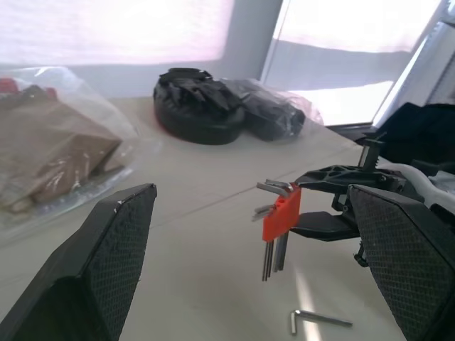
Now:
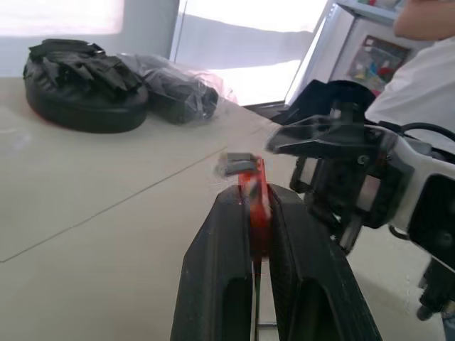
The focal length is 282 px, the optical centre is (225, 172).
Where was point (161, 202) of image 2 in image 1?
[251, 205]
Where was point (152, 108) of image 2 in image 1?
[246, 125]
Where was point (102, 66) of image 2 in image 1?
[211, 90]
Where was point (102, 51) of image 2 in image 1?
[210, 77]
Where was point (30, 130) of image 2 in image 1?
[156, 138]
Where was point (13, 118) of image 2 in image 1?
[145, 129]
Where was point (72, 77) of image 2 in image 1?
[189, 99]
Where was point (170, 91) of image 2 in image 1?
[264, 112]
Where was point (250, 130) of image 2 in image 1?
[333, 150]
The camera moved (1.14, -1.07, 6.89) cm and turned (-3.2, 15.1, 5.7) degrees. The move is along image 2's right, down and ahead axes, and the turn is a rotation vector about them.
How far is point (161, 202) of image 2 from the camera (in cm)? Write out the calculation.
In image 1: (251, 205)
Lens distortion: small
Corrected for the turn = (251, 205) rotated by (3.2, -15.1, -5.7) degrees = (179, 190)
Shift in x = 179 - 161 = 18 px
Pixels from centre = 179 - 225 = -46 px
Depth = (focal length × move right - pixels from centre × move ahead) / shift = (282 × 1.14 - (-46) × 6.89) / 18 = (321.48 - (-316.94)) / 18 = 638.42 / 18 = 35.5 cm
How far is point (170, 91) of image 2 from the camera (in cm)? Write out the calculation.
In image 1: (264, 112)
Lens distortion: small
Corrected for the turn = (264, 112) rotated by (3.2, -15.1, -5.7) degrees = (182, 95)
Shift in x = 182 - 170 = 12 px
Pixels from centre = 182 - 225 = -43 px
Depth = (focal length × move right - pixels from centre × move ahead) / shift = (282 × 1.14 - (-43) × 6.89) / 12 = (321.48 - (-296.27)) / 12 = 617.75 / 12 = 51.5 cm
